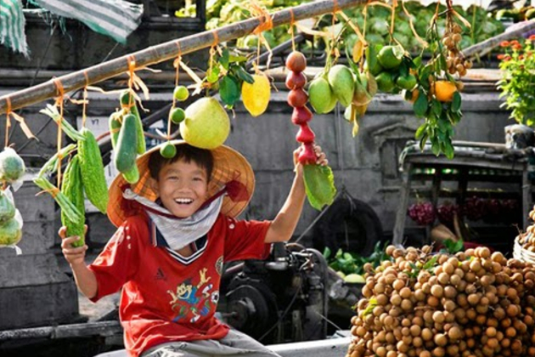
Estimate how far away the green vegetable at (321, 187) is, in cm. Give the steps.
Opposite edges: (313, 164), (321, 210)
True span ≈ 15.7 cm
Span in the image = √((321 − 313)² + (210 − 164)²) = 47 px
Focal length ≈ 1020 px
Depth = focal length × true span ÷ span in the image = 1020 × 15.7 ÷ 47 = 340.7 cm
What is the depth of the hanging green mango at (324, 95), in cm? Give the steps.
Opposite edges: (312, 80), (329, 111)
True span ≈ 11.9 cm
Span in the image = √((329 − 312)² + (111 − 80)²) = 35 px
Depth = focal length × true span ÷ span in the image = 1020 × 11.9 ÷ 35 = 346.8 cm
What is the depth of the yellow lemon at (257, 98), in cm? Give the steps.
Opposite edges: (255, 73), (255, 117)
True span ≈ 14.1 cm
Span in the image = 117 − 73 = 44 px
Depth = focal length × true span ÷ span in the image = 1020 × 14.1 ÷ 44 = 326.9 cm
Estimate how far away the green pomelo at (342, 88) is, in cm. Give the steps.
Opposite edges: (333, 65), (349, 105)
True span ≈ 13.9 cm
Span in the image = √((349 − 333)² + (105 − 65)²) = 43 px
Depth = focal length × true span ÷ span in the image = 1020 × 13.9 ÷ 43 = 329.7 cm
